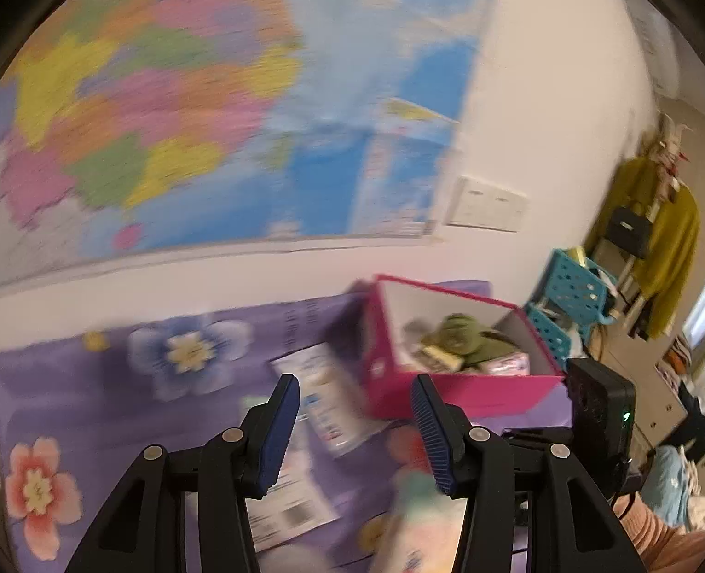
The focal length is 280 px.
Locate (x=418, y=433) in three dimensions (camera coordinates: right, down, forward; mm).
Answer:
(84, 185, 319)

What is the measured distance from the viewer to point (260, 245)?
0.320 m

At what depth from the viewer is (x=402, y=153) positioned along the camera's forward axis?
1.092ft

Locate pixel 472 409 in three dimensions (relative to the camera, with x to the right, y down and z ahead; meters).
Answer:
(0.161, 0.162, 0.329)

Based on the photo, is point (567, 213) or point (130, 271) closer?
point (130, 271)

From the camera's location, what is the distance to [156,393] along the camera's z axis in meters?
0.285

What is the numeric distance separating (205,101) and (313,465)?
0.382m

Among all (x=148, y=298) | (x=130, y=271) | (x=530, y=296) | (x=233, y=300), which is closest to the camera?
(x=130, y=271)

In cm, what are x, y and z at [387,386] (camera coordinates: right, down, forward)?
(3.7, 10.5, 28.5)

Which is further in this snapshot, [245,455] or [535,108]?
[535,108]

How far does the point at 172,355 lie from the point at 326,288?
0.234 meters

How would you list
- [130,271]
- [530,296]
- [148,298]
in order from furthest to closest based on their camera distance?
[530,296]
[148,298]
[130,271]

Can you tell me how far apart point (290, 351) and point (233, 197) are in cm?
22.6

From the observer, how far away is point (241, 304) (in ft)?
1.156

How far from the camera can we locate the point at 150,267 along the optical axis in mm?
261

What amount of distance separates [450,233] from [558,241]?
56.3 centimetres

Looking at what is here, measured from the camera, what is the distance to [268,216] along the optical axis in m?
0.303

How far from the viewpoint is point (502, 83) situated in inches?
12.44

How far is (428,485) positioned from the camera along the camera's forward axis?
0.211m

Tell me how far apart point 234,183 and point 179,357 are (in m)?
0.220

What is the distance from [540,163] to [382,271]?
0.430 meters

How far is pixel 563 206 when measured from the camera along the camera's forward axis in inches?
24.25

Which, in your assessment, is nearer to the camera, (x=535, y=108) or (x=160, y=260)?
(x=160, y=260)
